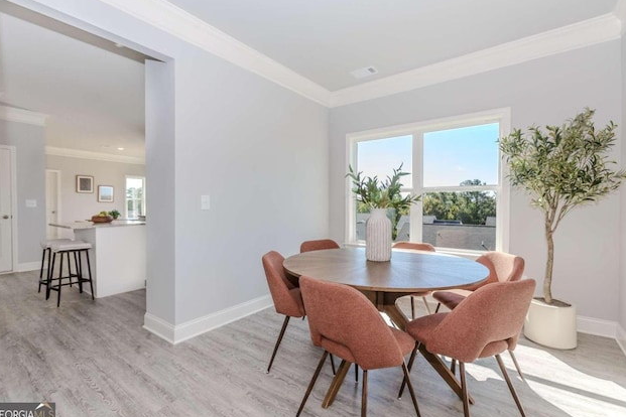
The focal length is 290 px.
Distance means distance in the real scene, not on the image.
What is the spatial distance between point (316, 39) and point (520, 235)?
9.41ft

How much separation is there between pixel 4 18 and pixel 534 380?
501 cm

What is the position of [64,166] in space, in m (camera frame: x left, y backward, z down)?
(6.48, -7.64, -1.09)

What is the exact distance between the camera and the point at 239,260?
10.3 ft

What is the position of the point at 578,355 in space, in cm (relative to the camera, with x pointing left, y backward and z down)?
(-211, -232, 117)

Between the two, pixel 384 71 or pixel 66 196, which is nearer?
pixel 384 71

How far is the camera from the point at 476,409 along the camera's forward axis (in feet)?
5.66

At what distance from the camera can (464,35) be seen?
2838 mm

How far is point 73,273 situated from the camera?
14.6 ft

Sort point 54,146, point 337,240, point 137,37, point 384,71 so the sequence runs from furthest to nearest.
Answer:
point 54,146 > point 337,240 > point 384,71 > point 137,37

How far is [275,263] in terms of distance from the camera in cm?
224

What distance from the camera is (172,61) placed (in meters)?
2.56

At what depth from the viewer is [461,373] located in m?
1.51

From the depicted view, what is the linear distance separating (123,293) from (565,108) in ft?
18.0

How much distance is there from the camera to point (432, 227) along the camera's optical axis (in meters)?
3.64

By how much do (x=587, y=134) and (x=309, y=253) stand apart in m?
2.65

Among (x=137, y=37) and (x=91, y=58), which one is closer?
(x=137, y=37)

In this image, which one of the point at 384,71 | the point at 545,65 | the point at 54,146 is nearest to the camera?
the point at 545,65

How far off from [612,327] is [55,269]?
7547mm

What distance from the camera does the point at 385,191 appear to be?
227 cm

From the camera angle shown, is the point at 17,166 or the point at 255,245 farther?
the point at 17,166

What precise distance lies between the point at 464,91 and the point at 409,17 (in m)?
1.21

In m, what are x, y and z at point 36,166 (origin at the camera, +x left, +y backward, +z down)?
(4.91, -5.22, -0.74)
